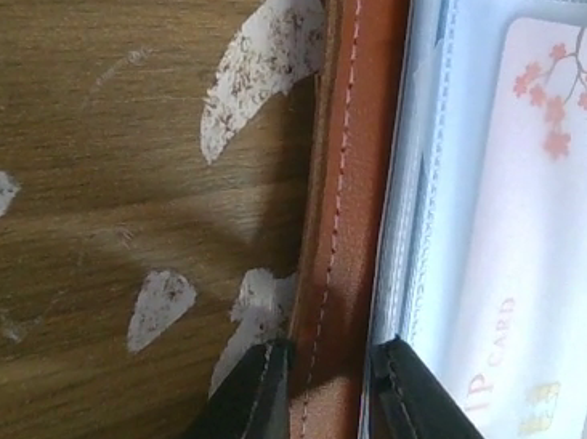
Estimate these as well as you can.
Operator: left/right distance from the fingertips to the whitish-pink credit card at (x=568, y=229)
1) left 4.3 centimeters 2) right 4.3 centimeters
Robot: 2)
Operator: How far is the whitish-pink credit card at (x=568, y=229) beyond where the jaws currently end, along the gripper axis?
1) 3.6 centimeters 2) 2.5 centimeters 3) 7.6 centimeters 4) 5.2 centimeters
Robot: 2)
